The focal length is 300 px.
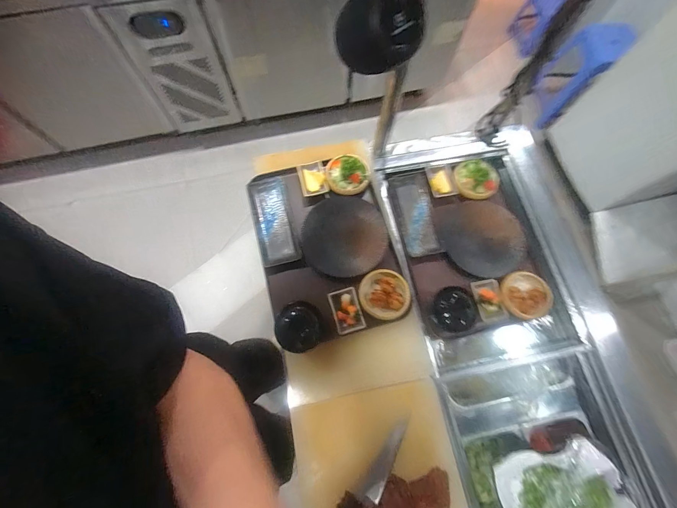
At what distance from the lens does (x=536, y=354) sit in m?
0.681

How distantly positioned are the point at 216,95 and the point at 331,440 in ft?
4.782

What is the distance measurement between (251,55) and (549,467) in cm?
168.2

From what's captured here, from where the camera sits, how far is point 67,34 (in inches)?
44.00

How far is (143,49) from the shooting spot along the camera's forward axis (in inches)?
46.94

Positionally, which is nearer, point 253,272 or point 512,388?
point 512,388

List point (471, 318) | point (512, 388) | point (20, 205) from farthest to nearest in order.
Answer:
1. point (20, 205)
2. point (512, 388)
3. point (471, 318)

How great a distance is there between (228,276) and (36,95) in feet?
3.609

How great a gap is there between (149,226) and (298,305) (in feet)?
4.510

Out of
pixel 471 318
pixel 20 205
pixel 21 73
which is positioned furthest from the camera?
pixel 20 205

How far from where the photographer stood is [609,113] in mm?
1414

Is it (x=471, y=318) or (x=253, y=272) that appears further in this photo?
(x=253, y=272)

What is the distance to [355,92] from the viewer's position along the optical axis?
1582mm

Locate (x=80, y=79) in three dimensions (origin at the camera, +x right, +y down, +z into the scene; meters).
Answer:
(-1.101, -0.744, 1.283)

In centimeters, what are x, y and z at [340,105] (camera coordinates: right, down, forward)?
(1.4, -81.1, 164.5)

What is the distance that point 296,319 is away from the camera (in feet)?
1.892

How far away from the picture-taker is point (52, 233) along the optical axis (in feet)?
4.688

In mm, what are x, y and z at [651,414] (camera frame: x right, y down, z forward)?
(1481, 757, 1422)

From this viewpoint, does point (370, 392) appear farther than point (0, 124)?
No

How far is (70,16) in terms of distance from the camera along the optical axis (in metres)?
1.063

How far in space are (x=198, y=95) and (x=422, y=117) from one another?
1.222 m

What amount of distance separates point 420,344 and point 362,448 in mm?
241

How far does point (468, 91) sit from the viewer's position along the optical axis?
6.354ft
